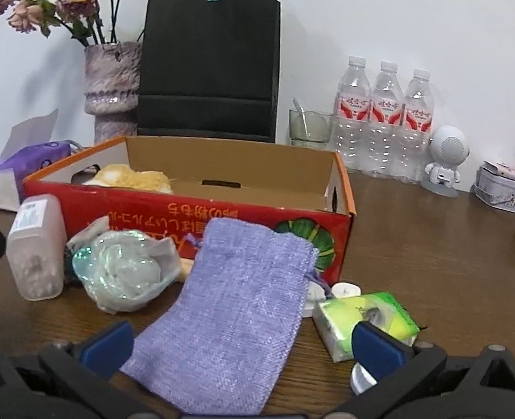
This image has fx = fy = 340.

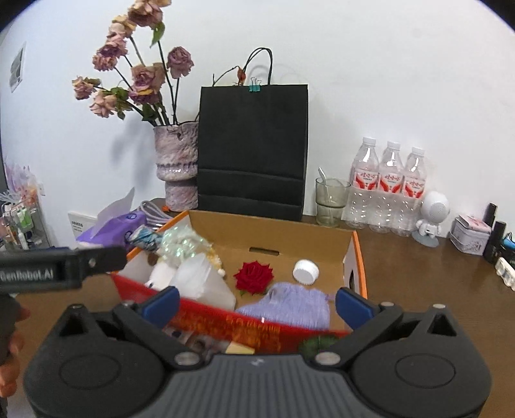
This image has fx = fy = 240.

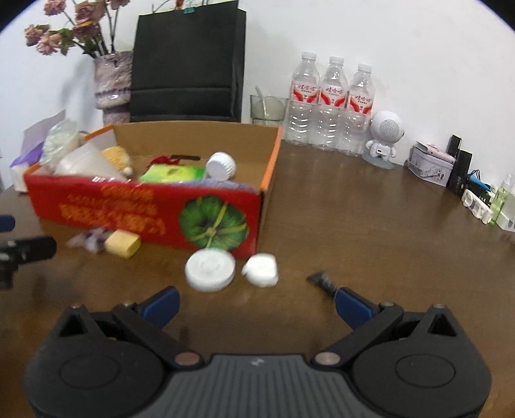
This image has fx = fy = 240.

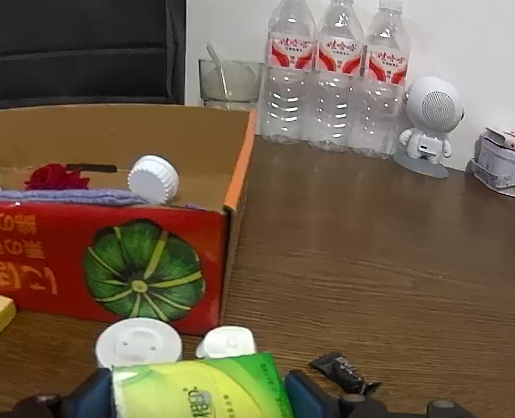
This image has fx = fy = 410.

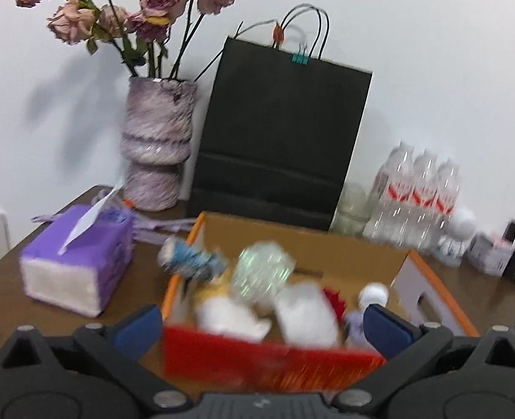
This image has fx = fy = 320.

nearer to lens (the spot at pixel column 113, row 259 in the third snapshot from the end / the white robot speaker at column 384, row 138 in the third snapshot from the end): spot at pixel column 113, row 259 in the third snapshot from the end
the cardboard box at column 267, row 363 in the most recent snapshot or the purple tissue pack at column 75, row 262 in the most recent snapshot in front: cardboard box
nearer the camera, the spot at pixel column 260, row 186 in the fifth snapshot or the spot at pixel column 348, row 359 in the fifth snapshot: spot at pixel column 348, row 359 in the fifth snapshot
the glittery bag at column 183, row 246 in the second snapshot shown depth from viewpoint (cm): 30.8
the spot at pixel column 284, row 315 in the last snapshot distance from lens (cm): 26.4
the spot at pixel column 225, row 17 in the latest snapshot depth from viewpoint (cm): 53.6
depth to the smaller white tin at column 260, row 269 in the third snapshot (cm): 19.7
